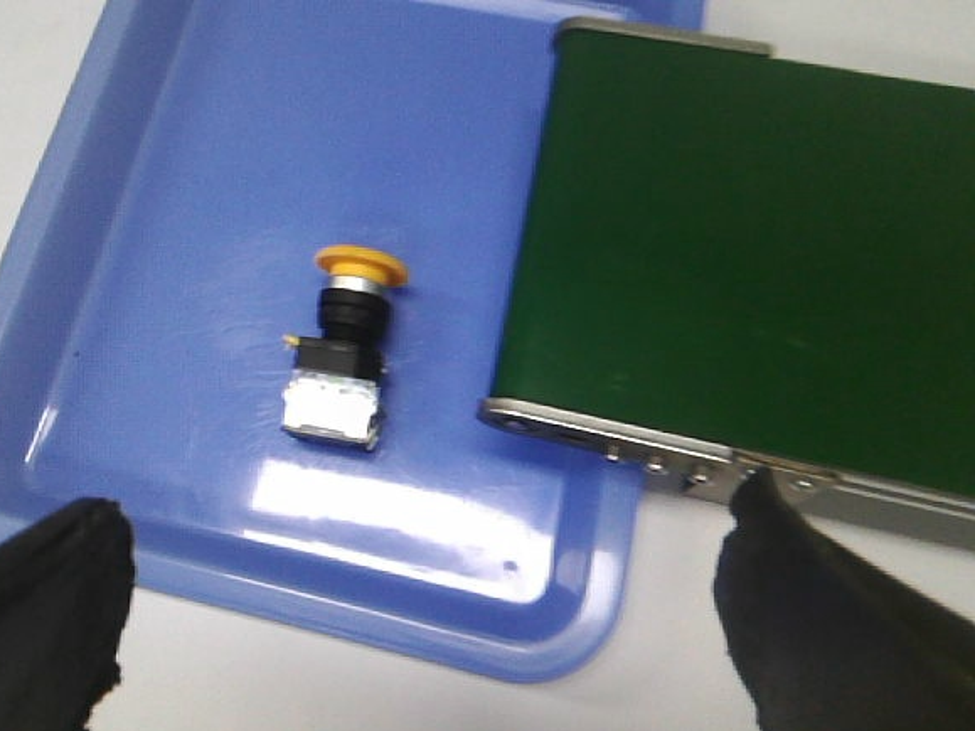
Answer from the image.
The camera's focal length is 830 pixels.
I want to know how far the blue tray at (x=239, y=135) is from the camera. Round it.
Maybe 38 cm.

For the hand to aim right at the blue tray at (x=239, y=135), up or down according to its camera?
In the picture, up.

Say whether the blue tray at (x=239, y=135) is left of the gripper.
yes

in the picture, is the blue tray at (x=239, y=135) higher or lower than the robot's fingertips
In the picture, the blue tray at (x=239, y=135) appears higher than the robot's fingertips.

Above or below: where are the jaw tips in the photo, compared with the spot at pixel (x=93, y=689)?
The jaw tips appear above the spot at pixel (x=93, y=689) in the photo.

